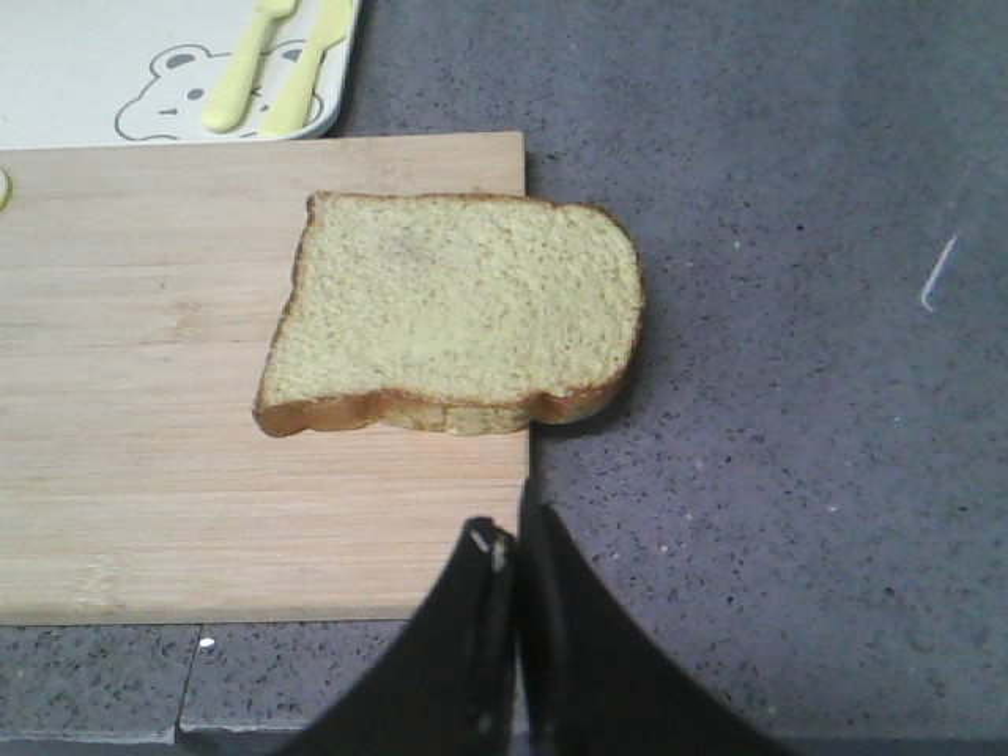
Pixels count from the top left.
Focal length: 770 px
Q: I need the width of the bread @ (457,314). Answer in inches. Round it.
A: roughly 5 in
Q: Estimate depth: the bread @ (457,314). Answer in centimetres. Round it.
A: About 30 cm from the camera.
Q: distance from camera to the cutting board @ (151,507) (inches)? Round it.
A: Depth: 11 in.
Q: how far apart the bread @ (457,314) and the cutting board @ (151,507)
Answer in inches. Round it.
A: It comes to 5 in.
